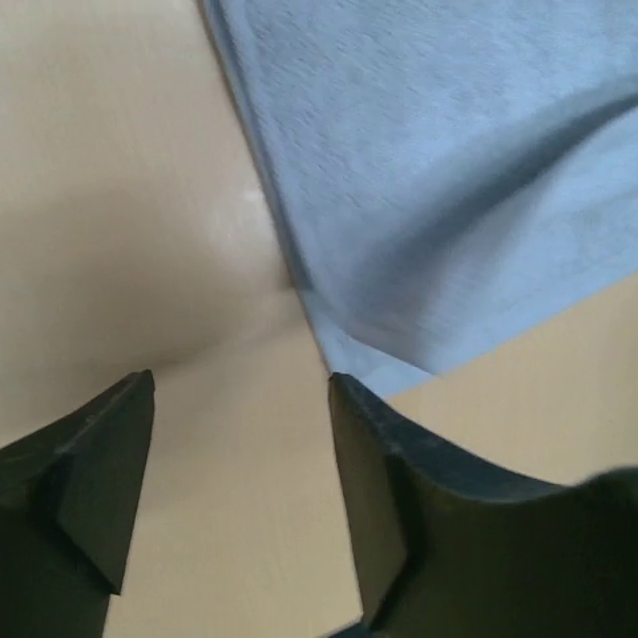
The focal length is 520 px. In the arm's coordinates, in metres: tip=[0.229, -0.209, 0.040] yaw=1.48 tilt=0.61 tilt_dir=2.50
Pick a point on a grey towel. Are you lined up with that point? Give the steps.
Grey towel: at (471, 173)
Where the gripper would land if it went straight down: (213, 342)
Offset right in the image ≈ 0.094 m
Offset up in the image ≈ 0.052 m
Image right, in the arm's axes = (cos(yaw), sin(yaw)) = (cos(1.48), sin(1.48)) = (0.091, 0.996)
Image up, in the arm's axes = (-sin(yaw), cos(yaw)) = (-0.996, 0.091)
Move = offset right * image right + offset up * image up = 0.094 * (0.091, 0.996) + 0.052 * (-0.996, 0.091) = (-0.043, 0.098) m
New position = tip + move = (0.229, -0.209) + (-0.043, 0.098) = (0.186, -0.111) m
Distance to move = sqrt((-0.043)^2 + 0.098^2) = 0.107 m
Lined up (within 0.02 m)? 0.107 >= 0.02, so no
